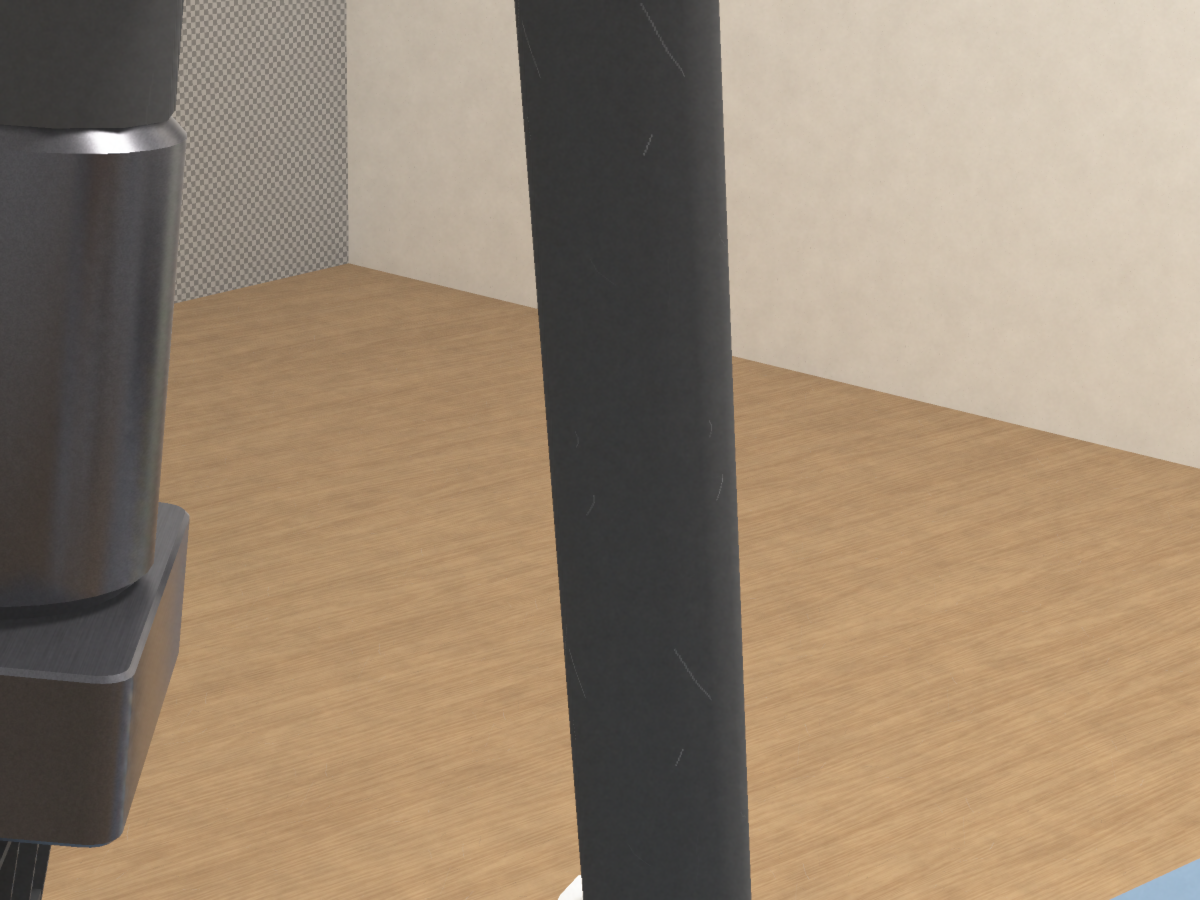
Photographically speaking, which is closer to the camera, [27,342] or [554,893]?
[27,342]

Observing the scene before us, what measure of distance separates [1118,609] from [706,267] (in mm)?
2958

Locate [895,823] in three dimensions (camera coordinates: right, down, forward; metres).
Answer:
(0.333, 0.420, 2.841)

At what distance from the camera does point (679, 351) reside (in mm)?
628

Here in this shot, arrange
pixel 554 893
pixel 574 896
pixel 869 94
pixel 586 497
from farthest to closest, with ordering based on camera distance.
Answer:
pixel 869 94 > pixel 554 893 > pixel 574 896 > pixel 586 497

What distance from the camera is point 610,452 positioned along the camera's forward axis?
640 millimetres

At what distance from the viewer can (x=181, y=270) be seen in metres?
4.953

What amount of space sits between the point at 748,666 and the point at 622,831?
2580mm

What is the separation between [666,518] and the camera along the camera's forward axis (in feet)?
2.127

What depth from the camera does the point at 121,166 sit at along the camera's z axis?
34.2cm

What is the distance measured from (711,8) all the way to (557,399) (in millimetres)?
109

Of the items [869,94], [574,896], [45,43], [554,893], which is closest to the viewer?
[45,43]

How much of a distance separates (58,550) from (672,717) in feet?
1.129

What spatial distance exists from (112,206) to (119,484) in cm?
4.1

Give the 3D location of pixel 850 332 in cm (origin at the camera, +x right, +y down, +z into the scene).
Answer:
(44.6, -20.9, 449.3)

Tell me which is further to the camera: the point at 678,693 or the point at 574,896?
the point at 574,896

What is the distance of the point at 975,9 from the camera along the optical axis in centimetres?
417.9

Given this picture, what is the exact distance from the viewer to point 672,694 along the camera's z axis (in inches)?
26.54

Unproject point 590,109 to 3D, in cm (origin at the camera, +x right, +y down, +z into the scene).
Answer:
(-0.2, -8.0, 59.5)

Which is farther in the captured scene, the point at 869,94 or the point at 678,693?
the point at 869,94

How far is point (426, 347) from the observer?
4.691m

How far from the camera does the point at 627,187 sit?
1.982 ft

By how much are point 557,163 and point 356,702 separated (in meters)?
2.568
